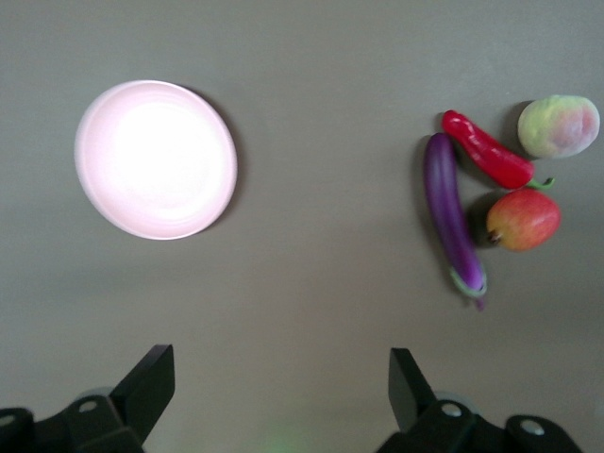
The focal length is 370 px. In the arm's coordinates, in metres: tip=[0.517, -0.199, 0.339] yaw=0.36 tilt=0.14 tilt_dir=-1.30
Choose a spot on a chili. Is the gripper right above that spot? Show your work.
Chili: pixel (512, 172)
Where the gripper would land: (300, 220)
Offset right in the picture ≈ 0.265 m
Offset up in the picture ≈ 0.063 m
Picture right, in the arm's axes = (cos(yaw), sin(yaw)) = (cos(0.36), sin(0.36)) = (0.936, 0.352)
Picture up, in the arm's axes = (-sin(yaw), cos(yaw)) = (-0.352, 0.936)
Move = offset right · picture right + offset up · picture up = 0.265 · (0.936, 0.352) + 0.063 · (-0.352, 0.936) = (0.226, 0.152) m
Target = tip + move = (0.517, -0.199) + (0.226, 0.152) = (0.743, -0.047) m
Distance to move = √(0.226² + 0.152²) = 0.272 m
Lined up (within 0.02 m)? 0.272 ≥ 0.02, so no
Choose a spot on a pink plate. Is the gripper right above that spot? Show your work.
Pink plate: pixel (156, 159)
Where the gripper would land: (300, 220)
Offset right in the picture ≈ -0.186 m
Offset up in the picture ≈ 0.085 m
Picture right, in the arm's axes = (cos(yaw), sin(yaw)) = (cos(0.36), sin(0.36)) = (0.936, 0.352)
Picture up, in the arm's axes = (-sin(yaw), cos(yaw)) = (-0.352, 0.936)
Move = offset right · picture right + offset up · picture up = -0.186 · (0.936, 0.352) + 0.085 · (-0.352, 0.936) = (-0.204, 0.014) m
Target = tip + move = (0.517, -0.199) + (-0.204, 0.014) = (0.313, -0.185) m
Distance to move = √((-0.204)² + 0.014²) = 0.204 m
Lined up (within 0.02 m)? 0.204 ≥ 0.02, so no
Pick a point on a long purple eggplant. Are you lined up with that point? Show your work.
Long purple eggplant: pixel (468, 276)
Where the gripper would land: (300, 220)
Offset right in the picture ≈ 0.224 m
Offset up in the picture ≈ -0.075 m
Picture right, in the arm's axes = (cos(yaw), sin(yaw)) = (cos(0.36), sin(0.36)) = (0.936, 0.352)
Picture up, in the arm's axes = (-sin(yaw), cos(yaw)) = (-0.352, 0.936)
Move = offset right · picture right + offset up · picture up = 0.224 · (0.936, 0.352) + (-0.075) · (-0.352, 0.936) = (0.236, 0.009) m
Target = tip + move = (0.517, -0.199) + (0.236, 0.009) = (0.753, -0.190) m
Distance to move = √(0.236² + 0.009²) = 0.236 m
Lined up (within 0.02 m)? 0.236 ≥ 0.02, so no
